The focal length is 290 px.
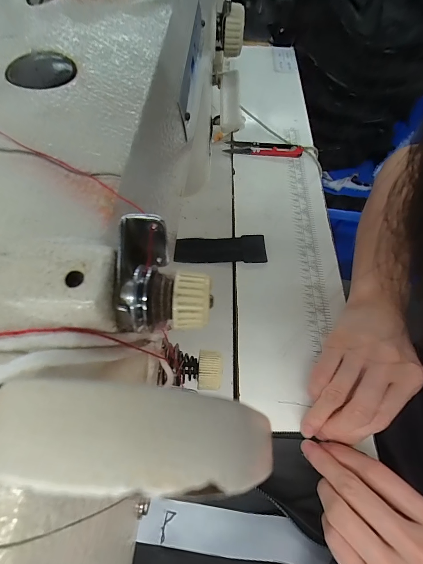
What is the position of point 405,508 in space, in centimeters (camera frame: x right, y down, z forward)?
(11.9, 13.9, 17.8)

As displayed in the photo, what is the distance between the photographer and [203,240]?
329mm

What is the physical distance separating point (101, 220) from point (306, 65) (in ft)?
2.270

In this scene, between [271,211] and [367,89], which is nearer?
[271,211]

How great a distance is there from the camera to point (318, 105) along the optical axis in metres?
0.619

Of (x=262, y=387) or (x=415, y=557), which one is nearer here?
(x=415, y=557)

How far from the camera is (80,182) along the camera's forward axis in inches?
2.97

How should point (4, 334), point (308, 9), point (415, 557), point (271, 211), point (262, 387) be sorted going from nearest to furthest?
1. point (4, 334)
2. point (415, 557)
3. point (262, 387)
4. point (271, 211)
5. point (308, 9)

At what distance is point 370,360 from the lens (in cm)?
21.5

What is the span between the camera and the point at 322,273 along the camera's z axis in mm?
314

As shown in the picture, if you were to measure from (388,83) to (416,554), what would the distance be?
726 mm

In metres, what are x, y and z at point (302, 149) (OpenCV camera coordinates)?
(0.122, -0.178, 0.389)

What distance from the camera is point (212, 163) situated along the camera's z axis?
0.381 m

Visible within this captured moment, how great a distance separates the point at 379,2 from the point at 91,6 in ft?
2.357

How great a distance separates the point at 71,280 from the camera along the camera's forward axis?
2.41 inches

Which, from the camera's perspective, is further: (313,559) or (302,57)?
(302,57)

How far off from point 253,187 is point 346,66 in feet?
1.401

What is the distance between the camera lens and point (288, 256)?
1.052 feet

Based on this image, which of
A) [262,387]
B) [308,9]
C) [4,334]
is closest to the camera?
[4,334]

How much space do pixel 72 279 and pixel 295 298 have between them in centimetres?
26.6

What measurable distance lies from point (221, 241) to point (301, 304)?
11.1 centimetres

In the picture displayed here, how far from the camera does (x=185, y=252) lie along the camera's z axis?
31.8cm

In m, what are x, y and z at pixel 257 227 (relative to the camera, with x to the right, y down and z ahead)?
(0.053, -0.064, 0.337)
